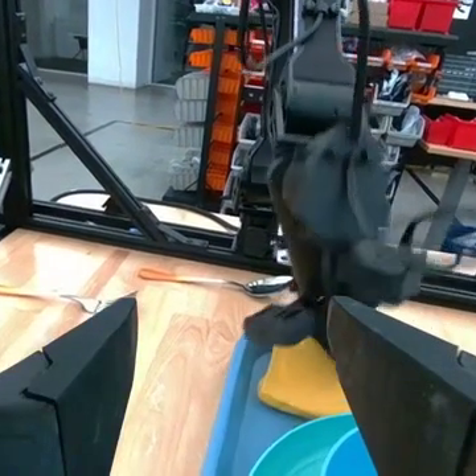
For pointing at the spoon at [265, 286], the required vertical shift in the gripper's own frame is down.
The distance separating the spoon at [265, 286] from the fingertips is 443 millimetres.
